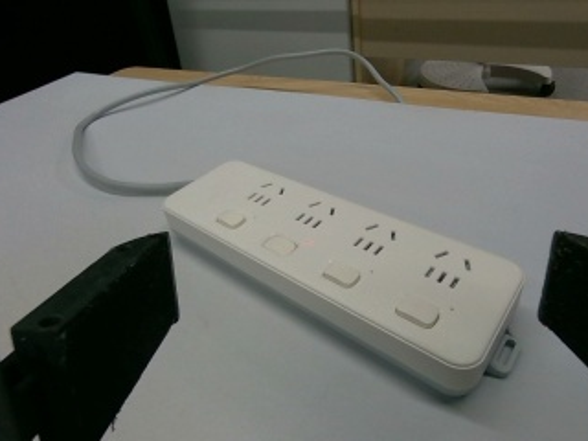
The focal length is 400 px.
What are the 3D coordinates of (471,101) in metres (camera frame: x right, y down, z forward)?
(0.201, -0.134, 0.438)

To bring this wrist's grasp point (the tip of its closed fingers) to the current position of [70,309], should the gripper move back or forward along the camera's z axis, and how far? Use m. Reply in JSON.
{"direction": "back", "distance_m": 0.046}

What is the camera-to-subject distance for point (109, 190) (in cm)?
35.2

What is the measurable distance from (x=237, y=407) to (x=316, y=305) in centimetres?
5.8

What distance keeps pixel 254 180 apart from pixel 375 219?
9.3 cm

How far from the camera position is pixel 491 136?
0.34 metres

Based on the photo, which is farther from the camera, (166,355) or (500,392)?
(166,355)

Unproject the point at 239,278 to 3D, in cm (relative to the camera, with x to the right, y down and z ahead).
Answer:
(-3.3, 3.5, 24.6)

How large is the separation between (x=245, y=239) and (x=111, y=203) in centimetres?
16.3

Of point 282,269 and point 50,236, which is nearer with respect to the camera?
point 282,269

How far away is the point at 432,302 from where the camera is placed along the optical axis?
0.18 metres

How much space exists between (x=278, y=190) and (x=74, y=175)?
0.23 m

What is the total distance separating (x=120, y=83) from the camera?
1.954 feet

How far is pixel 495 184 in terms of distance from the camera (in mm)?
284

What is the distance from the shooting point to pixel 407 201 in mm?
284

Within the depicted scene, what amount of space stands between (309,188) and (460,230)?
0.333 ft

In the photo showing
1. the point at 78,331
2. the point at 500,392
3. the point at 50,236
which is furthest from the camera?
the point at 50,236

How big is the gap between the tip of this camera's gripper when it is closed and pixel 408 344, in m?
0.08

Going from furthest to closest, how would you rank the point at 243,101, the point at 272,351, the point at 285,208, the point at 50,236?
the point at 243,101 → the point at 50,236 → the point at 285,208 → the point at 272,351

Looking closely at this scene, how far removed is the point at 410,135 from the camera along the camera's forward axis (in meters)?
0.36

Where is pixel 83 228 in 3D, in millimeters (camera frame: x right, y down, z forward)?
(-158, 6, 311)

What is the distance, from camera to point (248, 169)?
0.956 feet

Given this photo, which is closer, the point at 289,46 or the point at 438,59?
the point at 438,59

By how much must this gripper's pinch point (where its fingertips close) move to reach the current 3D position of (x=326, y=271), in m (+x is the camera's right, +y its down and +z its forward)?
(0.000, 0.019, 0.087)

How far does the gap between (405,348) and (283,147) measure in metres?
0.24

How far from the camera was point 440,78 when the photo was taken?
5.807 ft

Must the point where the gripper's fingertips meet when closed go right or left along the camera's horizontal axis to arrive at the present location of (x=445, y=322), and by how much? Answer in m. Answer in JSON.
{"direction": "right", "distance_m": 0.049}
